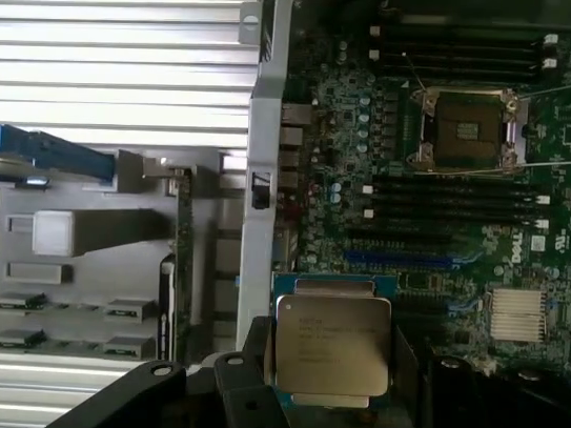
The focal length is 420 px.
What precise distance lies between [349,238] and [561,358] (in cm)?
21.4

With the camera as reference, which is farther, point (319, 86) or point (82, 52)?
point (82, 52)

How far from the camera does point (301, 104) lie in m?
0.366

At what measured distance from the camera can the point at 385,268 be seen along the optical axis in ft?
1.201

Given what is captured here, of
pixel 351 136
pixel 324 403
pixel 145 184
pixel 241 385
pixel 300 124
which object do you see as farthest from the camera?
pixel 145 184

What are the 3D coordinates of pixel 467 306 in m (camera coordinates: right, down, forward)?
(0.160, 0.082, 0.359)

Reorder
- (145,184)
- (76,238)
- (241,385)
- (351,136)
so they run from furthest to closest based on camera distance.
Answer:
1. (145,184)
2. (351,136)
3. (76,238)
4. (241,385)

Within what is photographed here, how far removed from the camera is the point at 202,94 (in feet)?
1.312

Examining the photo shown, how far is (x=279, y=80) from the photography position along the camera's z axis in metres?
0.234

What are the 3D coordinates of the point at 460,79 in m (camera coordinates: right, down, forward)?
(0.154, -0.119, 0.357)

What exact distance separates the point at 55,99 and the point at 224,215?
0.673 feet

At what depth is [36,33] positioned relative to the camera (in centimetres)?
41.3

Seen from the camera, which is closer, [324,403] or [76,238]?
[324,403]

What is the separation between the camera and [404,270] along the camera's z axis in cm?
36.5

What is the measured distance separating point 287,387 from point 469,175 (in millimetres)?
285

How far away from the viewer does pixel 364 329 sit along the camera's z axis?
0.141 m

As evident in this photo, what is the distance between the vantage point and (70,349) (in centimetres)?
39.2

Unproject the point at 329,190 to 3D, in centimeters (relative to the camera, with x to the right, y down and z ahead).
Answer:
(4.0, -2.1, 36.9)

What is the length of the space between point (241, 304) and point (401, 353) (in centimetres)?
11.0

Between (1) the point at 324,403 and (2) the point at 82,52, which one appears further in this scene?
(2) the point at 82,52

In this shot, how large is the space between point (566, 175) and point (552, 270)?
0.085 metres

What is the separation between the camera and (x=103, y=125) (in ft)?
1.340

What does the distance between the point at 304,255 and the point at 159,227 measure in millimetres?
140
